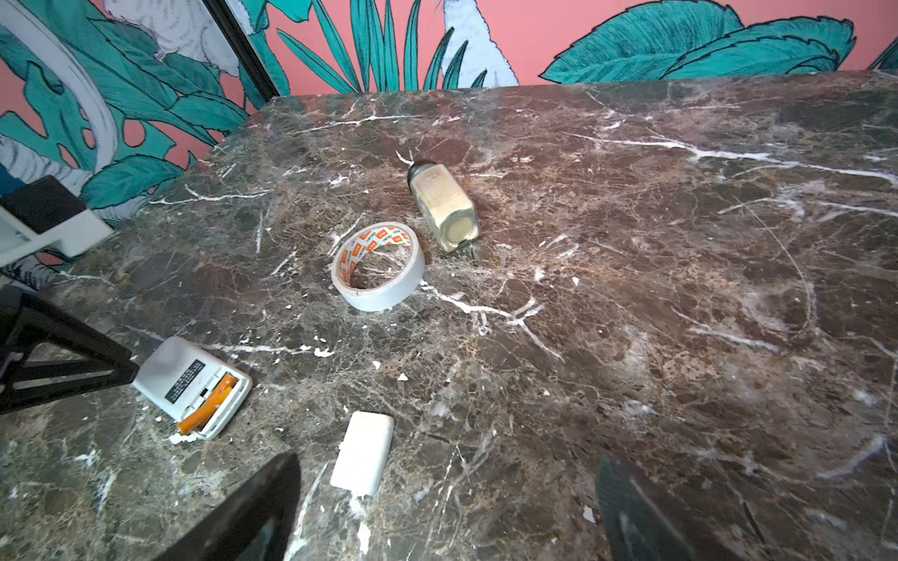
Compared with 81 mm, is the small beige bottle wider?
1) No
2) Yes
1
Relative to the tape roll @ (375, 298), where is the small beige bottle @ (444, 201) along the camera's left/right, up/down and forward/back axes?
1) right 63 mm / up 86 mm / forward 11 mm
2) left 63 mm / up 86 mm / forward 11 mm
3) left 63 mm / down 86 mm / forward 11 mm
4) right 63 mm / down 86 mm / forward 11 mm
1
